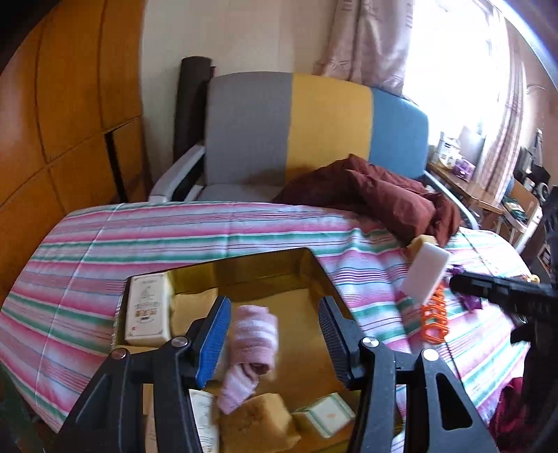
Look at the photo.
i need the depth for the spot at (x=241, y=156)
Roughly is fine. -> Maybe 92 centimetres.
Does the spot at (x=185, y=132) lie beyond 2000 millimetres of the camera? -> no
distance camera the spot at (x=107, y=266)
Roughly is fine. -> 31 centimetres from the camera.
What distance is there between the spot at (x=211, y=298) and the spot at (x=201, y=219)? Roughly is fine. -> 23 centimetres or so.
